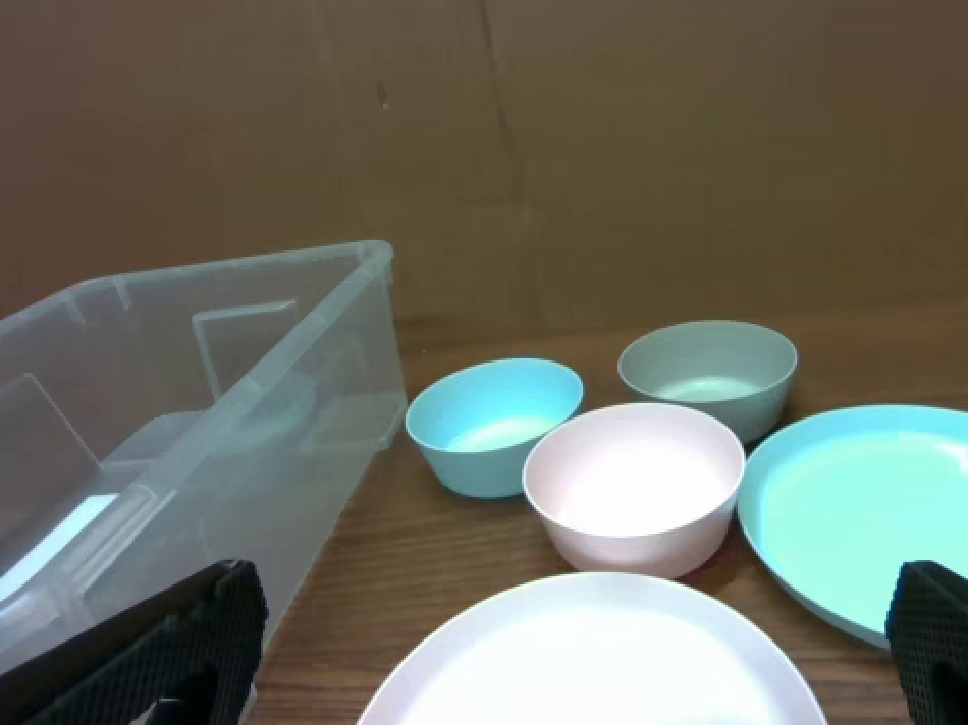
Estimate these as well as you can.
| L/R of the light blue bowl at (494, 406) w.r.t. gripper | left |
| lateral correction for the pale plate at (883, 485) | right |
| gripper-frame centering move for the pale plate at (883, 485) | right 0.179 m; down 0.150 m |
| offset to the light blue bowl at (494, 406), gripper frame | left 0.057 m; down 0.168 m; forward 0.368 m |
